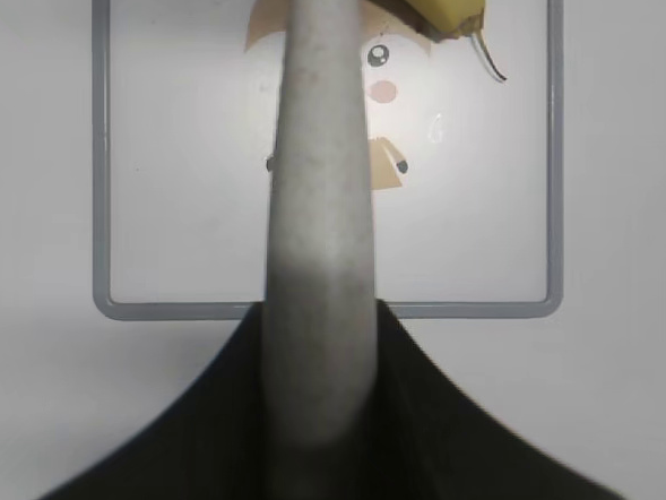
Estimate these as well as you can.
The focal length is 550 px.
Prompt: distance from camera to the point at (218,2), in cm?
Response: 25.7 centimetres.

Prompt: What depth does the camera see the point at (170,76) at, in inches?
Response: I'd estimate 10.1 inches.

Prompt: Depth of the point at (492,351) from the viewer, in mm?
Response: Roughly 278 millimetres from the viewpoint.

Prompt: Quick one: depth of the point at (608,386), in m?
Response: The camera is 0.282 metres from the point at (608,386).

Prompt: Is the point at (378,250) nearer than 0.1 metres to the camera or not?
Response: no

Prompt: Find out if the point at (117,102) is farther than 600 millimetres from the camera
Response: no

